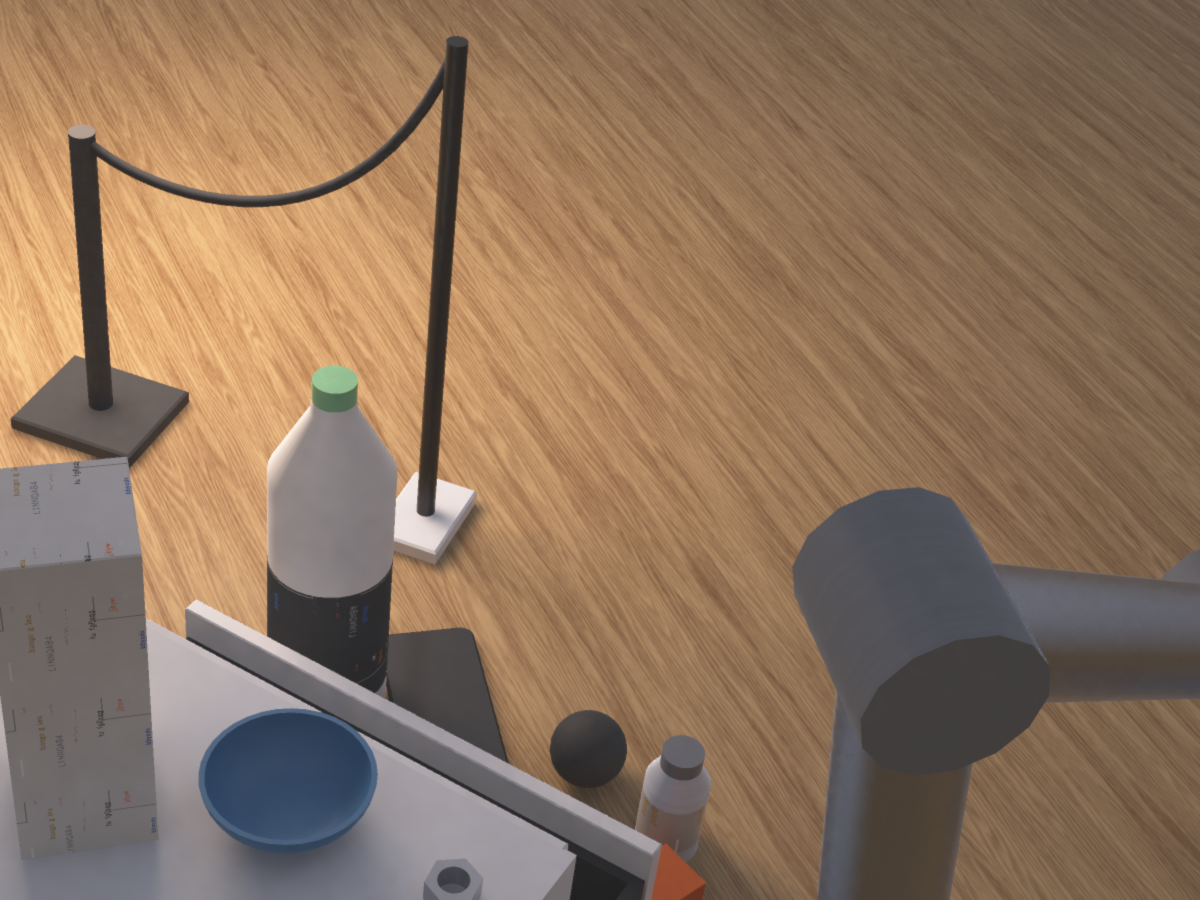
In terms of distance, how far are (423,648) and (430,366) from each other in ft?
0.72

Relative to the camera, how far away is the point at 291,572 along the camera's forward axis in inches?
52.26

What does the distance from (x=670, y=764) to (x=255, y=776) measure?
39.3cm

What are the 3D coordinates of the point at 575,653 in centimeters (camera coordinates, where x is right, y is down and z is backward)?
(-1.9, 16.1, -153.5)

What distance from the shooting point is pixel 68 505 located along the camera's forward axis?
875 mm

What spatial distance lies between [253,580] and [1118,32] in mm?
1475

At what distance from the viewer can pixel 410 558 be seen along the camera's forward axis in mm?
1598

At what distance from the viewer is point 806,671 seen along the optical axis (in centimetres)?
154.7

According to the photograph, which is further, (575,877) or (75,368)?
(75,368)

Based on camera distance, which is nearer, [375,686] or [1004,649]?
[1004,649]

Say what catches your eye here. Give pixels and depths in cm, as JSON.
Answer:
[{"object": "nut", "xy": [453, 876], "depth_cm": 97.7}]

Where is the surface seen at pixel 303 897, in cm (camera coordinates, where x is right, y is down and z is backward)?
(-14.7, 22.3, -96.5)

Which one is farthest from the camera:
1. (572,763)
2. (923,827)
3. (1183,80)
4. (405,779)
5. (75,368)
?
(1183,80)

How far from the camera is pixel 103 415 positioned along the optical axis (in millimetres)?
1672

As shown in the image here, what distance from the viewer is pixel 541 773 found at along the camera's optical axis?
1.44 metres

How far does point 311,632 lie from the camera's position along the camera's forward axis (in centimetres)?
135.6

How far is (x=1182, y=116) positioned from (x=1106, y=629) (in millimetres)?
1708

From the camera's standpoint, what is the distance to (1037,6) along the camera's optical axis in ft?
8.29
